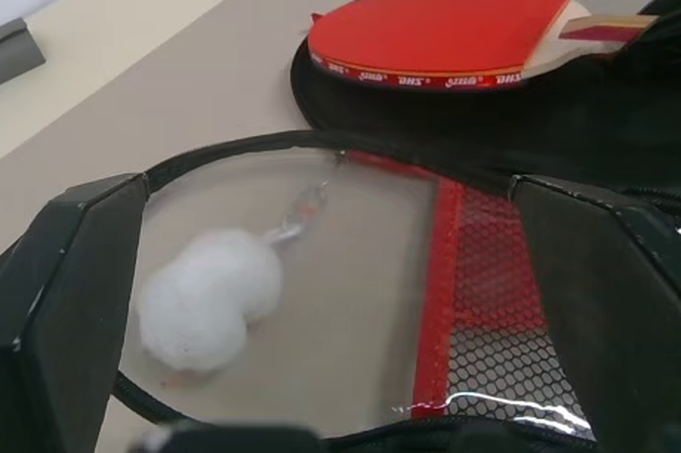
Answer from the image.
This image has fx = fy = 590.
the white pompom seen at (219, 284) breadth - 4 cm
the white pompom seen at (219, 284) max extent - 7 cm
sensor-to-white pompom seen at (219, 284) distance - 23 cm
